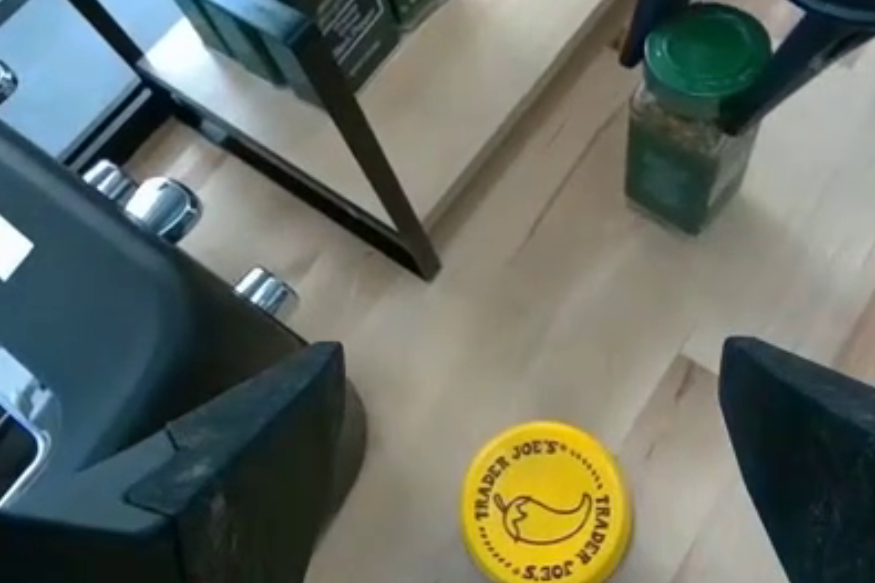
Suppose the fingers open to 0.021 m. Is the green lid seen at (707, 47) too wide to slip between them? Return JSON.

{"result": true}

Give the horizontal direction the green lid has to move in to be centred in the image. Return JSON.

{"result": "left"}

